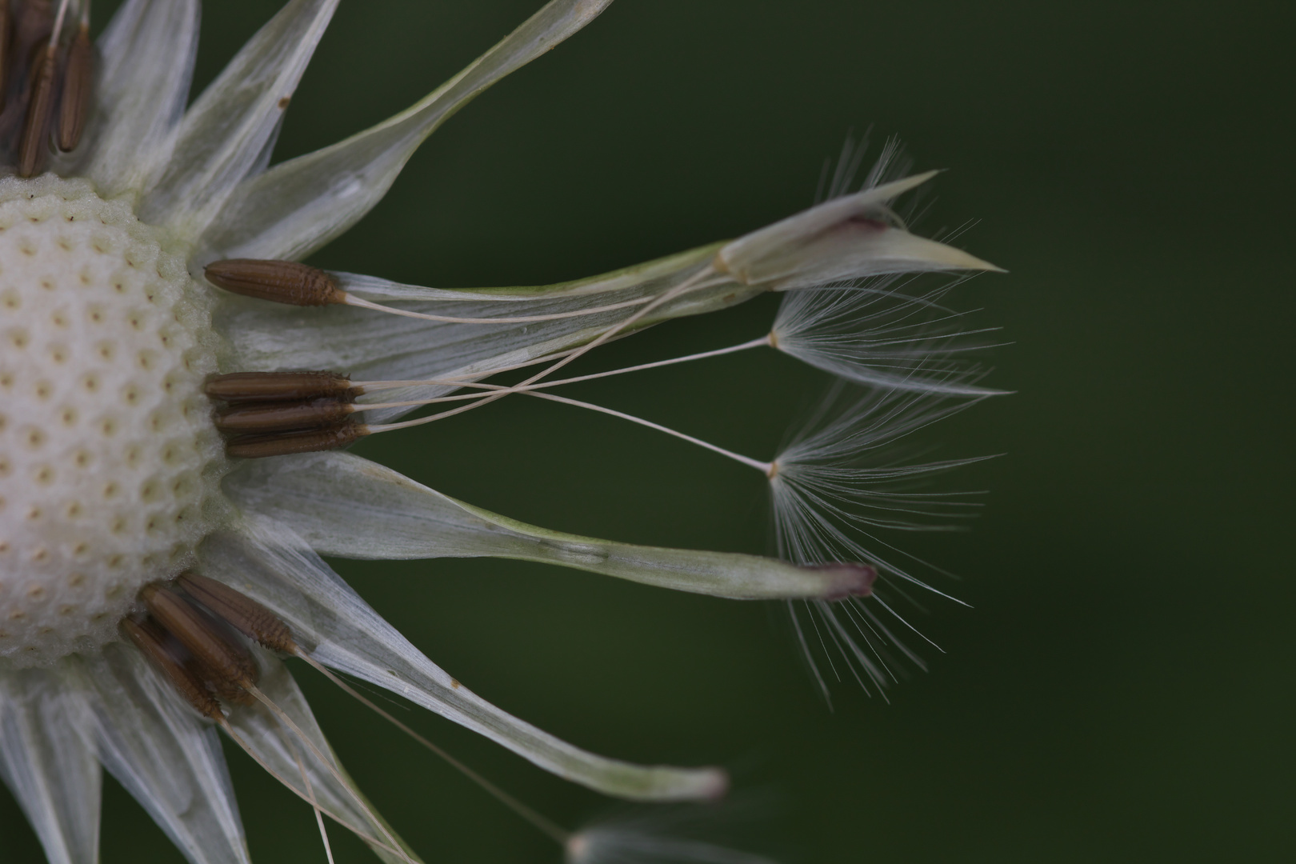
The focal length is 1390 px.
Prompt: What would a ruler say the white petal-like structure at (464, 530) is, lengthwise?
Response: 1.5 cm

